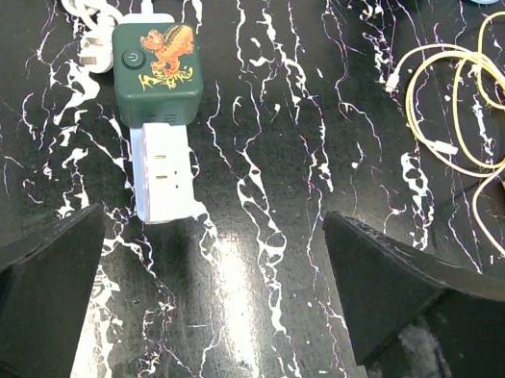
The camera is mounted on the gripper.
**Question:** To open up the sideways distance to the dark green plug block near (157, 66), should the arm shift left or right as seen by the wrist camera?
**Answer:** Right

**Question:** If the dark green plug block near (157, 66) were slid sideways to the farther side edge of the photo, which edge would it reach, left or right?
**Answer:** Right

